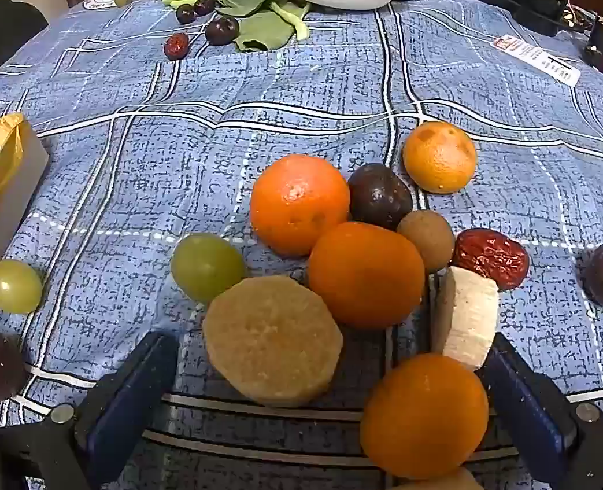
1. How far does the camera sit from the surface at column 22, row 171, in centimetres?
~14.3 centimeters
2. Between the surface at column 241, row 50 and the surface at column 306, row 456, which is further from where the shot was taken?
the surface at column 241, row 50
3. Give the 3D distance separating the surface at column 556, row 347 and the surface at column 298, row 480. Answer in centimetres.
~10.2 centimeters
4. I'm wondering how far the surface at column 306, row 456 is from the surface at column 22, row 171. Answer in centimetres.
~18.8 centimeters
